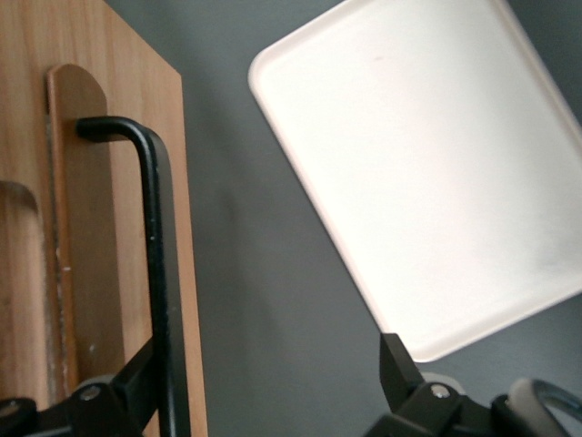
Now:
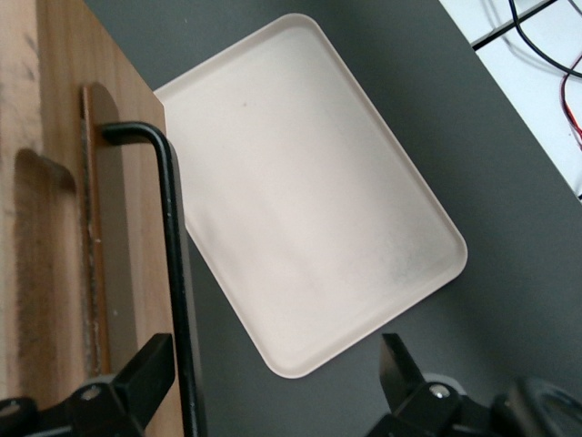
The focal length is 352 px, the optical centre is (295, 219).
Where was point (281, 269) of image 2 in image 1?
[410, 247]
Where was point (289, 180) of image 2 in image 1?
[426, 149]
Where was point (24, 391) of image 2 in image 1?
on the gripper
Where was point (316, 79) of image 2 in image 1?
[466, 29]
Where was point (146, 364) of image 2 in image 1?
on the gripper
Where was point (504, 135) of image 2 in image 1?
out of view
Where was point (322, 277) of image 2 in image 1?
[456, 258]
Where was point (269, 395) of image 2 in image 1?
hidden
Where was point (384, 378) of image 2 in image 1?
on the gripper
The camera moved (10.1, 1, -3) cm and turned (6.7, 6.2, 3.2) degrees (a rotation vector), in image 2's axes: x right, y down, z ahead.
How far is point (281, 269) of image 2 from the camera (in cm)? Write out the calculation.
Match in image 1: (410, 247)
Lens distortion: small
Without the rotation = (410, 247) rotated by (-6.7, -6.2, -3.2) degrees = (373, 282)
Shift in x = 373 - 281 = 92 px
Pixels from centre = 373 - 295 = 78 px
Depth = (focal length * move right - pixels from centre * move ahead) / shift = (352 * 10.1 - 78 * (-3)) / 92 = (3555.2 - (-234)) / 92 = 3789.2 / 92 = 41.2 cm
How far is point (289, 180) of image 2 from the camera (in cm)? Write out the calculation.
Match in image 1: (426, 149)
Lens distortion: small
Without the rotation = (426, 149) rotated by (-6.7, -6.2, -3.2) degrees = (380, 187)
Shift in x = 380 - 289 = 91 px
Pixels from centre = 380 - 295 = 85 px
Depth = (focal length * move right - pixels from centre * move ahead) / shift = (352 * 10.1 - 85 * (-3)) / 91 = (3555.2 - (-255)) / 91 = 3810.2 / 91 = 41.9 cm
